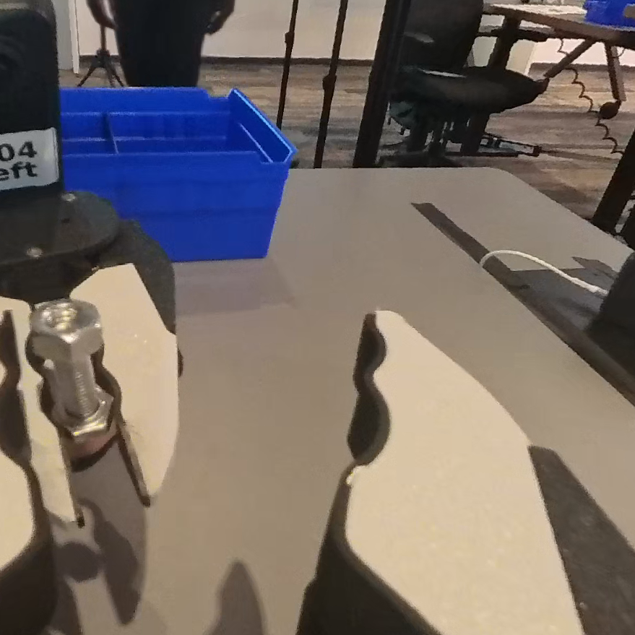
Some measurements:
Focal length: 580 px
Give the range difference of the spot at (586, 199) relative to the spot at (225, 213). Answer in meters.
From the viewpoint, the spot at (586, 199) is farther than the spot at (225, 213) by approximately 2.675 metres.
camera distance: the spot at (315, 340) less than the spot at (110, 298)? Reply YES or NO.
NO.
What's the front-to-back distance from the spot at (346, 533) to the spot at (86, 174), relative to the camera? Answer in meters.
Compared with the spot at (346, 533), the spot at (86, 174) is farther from the lens by 0.350 metres.
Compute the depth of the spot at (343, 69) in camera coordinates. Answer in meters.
Relative to the camera, the spot at (343, 69) sits at a depth of 5.070 metres.
